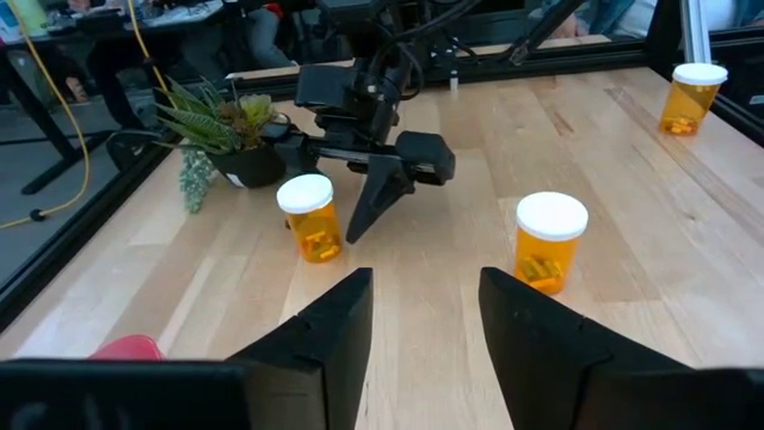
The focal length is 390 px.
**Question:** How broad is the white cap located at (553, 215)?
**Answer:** approx. 4.4 cm

